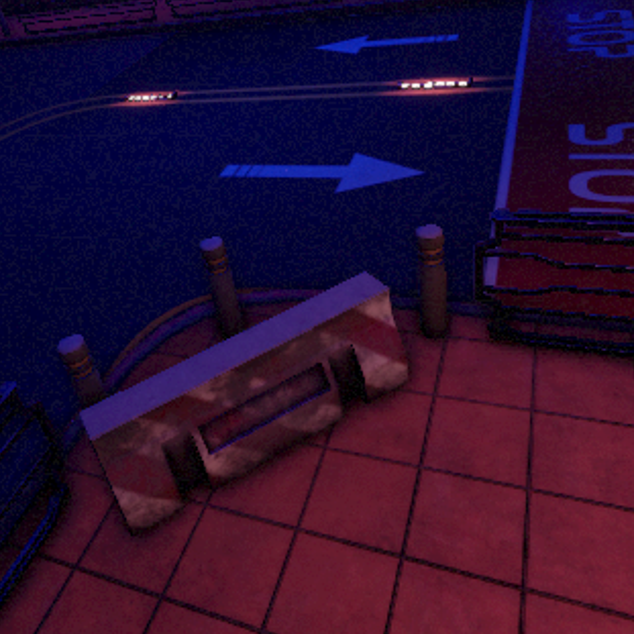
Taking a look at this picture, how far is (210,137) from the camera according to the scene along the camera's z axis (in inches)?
418

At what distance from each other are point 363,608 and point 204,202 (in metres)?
5.94

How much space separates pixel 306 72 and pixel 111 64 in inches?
226

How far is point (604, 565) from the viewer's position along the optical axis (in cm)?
441

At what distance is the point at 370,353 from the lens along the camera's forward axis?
5315 millimetres

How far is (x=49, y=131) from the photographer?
471 inches

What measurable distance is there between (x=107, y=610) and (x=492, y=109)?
8.53 meters

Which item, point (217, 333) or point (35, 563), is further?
point (217, 333)

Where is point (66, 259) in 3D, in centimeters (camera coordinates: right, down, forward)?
(-331, -76, 815)

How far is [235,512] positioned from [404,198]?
15.7 feet

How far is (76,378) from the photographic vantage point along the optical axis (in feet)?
16.2

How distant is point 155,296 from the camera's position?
7299 millimetres

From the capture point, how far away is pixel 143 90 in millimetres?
13071

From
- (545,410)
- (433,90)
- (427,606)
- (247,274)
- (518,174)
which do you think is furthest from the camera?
(433,90)

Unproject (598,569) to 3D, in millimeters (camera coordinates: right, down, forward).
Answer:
(1601, 1438, 4388)

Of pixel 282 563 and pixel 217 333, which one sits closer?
pixel 282 563

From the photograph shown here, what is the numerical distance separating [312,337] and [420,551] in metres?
1.55

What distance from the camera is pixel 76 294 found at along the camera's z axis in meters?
7.51

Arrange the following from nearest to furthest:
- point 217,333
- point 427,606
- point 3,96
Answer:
point 427,606 → point 217,333 → point 3,96

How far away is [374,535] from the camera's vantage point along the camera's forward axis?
4656 millimetres

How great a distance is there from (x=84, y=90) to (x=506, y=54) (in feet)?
29.0

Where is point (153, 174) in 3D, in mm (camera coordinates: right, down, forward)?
(-2587, -2263, 9800)

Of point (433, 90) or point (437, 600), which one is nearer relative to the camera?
point (437, 600)
